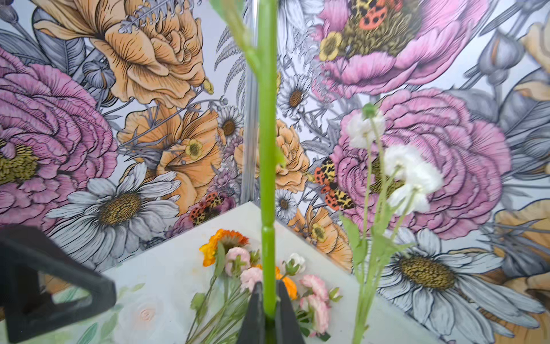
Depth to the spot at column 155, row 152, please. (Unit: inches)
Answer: 21.4 in
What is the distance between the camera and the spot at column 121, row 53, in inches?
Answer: 16.3 in
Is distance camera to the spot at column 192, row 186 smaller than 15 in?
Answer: No
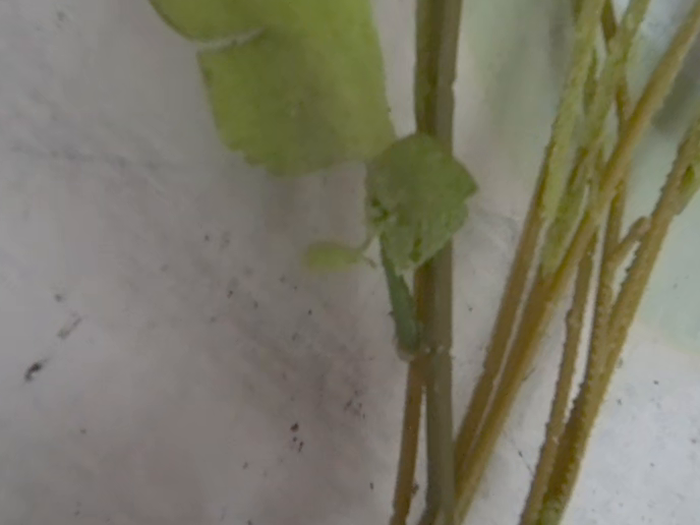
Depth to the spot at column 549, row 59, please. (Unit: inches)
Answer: 5.5 in
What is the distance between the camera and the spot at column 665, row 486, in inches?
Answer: 6.1 in
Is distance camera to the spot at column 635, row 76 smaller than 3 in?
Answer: No
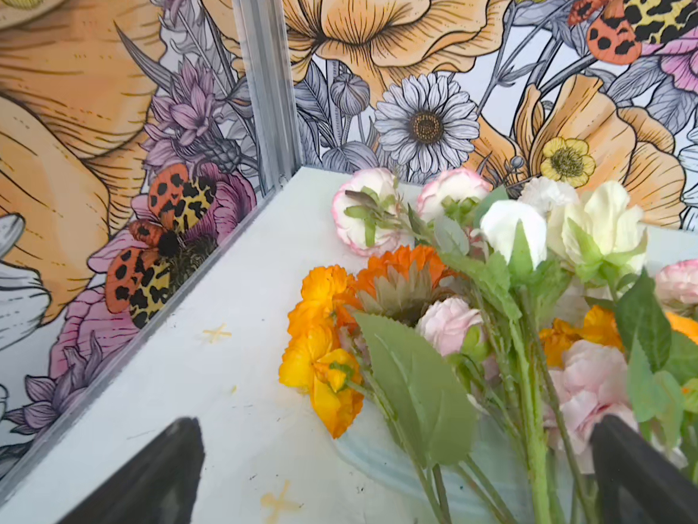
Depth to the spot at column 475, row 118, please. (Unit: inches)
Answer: 17.2 in
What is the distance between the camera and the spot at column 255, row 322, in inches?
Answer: 13.8 in
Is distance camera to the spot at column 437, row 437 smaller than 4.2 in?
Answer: No
